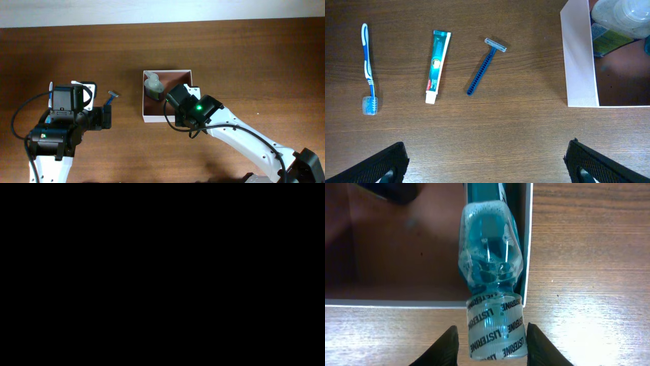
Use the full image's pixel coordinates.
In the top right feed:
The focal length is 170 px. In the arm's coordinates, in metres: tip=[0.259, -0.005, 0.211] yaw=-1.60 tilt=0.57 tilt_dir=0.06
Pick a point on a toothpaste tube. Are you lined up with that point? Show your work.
Toothpaste tube: at (438, 66)
Where the gripper would land: (493, 122)
Offset right in the image ~ -0.105 m
Offset up in the image ~ 0.104 m
Image right, in the arm's axes = (cos(yaw), sin(yaw)) = (cos(-1.60), sin(-1.60)) = (-0.029, -1.000)
Image up, in the arm's axes = (-sin(yaw), cos(yaw)) = (1.000, -0.029)
Move = offset right * image right + offset up * image up = -0.105 * (-0.029, -1.000) + 0.104 * (1.000, -0.029) = (0.107, 0.102) m
Goal = tip + move = (0.259, -0.005) + (0.107, 0.102) = (0.366, 0.097) m
Length of the move = sqrt(0.107**2 + 0.102**2) = 0.148 m
Lined up (within 0.02 m)? 0.148 >= 0.02, so no
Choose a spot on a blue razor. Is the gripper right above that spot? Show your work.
Blue razor: at (487, 66)
Where the gripper would land: (493, 122)
Offset right in the image ~ -0.012 m
Offset up in the image ~ 0.107 m
Image right, in the arm's axes = (cos(yaw), sin(yaw)) = (cos(-1.60), sin(-1.60)) = (-0.029, -1.000)
Image up, in the arm's axes = (-sin(yaw), cos(yaw)) = (1.000, -0.029)
Move = offset right * image right + offset up * image up = -0.012 * (-0.029, -1.000) + 0.107 * (1.000, -0.029) = (0.107, 0.009) m
Goal = tip + move = (0.259, -0.005) + (0.107, 0.009) = (0.366, 0.004) m
Length of the move = sqrt(0.107**2 + 0.009**2) = 0.107 m
Lined up (within 0.02 m)? 0.107 >= 0.02, so no
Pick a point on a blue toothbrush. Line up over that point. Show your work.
Blue toothbrush: at (368, 66)
Where the gripper would land: (493, 122)
Offset right in the image ~ -0.249 m
Offset up in the image ~ 0.107 m
Image right, in the arm's axes = (cos(yaw), sin(yaw)) = (cos(-1.60), sin(-1.60)) = (-0.029, -1.000)
Image up, in the arm's axes = (-sin(yaw), cos(yaw)) = (1.000, -0.029)
Move = offset right * image right + offset up * image up = -0.249 * (-0.029, -1.000) + 0.107 * (1.000, -0.029) = (0.114, 0.246) m
Goal = tip + move = (0.259, -0.005) + (0.114, 0.246) = (0.373, 0.241) m
Length of the move = sqrt(0.114**2 + 0.246**2) = 0.271 m
Lined up before the move (within 0.02 m)? 0.271 >= 0.02, so no
